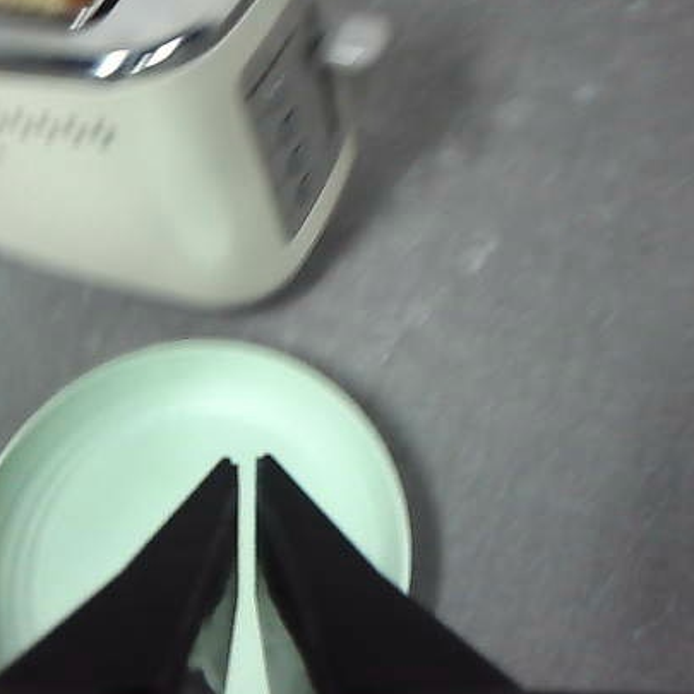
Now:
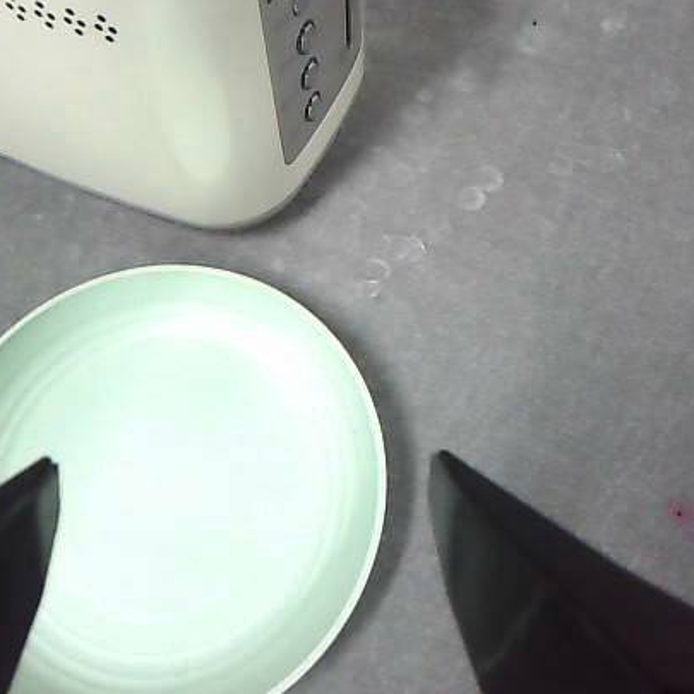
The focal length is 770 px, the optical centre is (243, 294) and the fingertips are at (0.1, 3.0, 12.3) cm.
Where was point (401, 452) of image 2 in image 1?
[425, 510]
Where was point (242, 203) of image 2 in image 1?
[248, 282]
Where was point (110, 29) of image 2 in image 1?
[106, 139]
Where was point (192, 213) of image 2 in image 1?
[201, 295]
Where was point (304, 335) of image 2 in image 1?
[317, 401]
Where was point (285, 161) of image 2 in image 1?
[284, 241]
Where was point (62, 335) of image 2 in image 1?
[84, 419]
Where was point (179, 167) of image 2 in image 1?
[184, 254]
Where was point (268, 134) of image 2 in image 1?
[265, 218]
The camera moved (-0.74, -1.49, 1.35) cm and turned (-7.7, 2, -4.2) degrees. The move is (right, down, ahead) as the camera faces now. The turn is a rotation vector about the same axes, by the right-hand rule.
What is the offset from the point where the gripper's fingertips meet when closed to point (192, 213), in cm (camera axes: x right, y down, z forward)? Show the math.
Same point in image 1: (201, 295)
Lens distortion: small
Without the rotation = (201, 295) rotated by (7.7, -2, 4.2) degrees = (177, 187)
Parallax in y = 187 - 213 = -26 px
Pixels from centre = 187 - 294 = -107 px
Depth = (focal length × move down - pixels from centre × move ahead) / parallax = (770 × (-1.49) - (-107) × 1.35) / (-26) = (-1147.3 - (-144.45)) / (-26) = -1002.85 / (-26) = 38.6 cm
Right of the camera = (x - centre x) × depth / focal length = (192 - 243) × 38.6 / 770 = -2.6 cm
Down from the camera = (y - centre y) × depth / focal length = (213 - 294) × 38.6 / 770 = -4.1 cm
Offset = (right, down, depth) - fingertips = (-2.6, -4.1, 38.6) - (0.1, 3.0, 12.3) = (-2.7, -7.1, 26.3) cm
If I closed now, would that point be between the fingertips? no
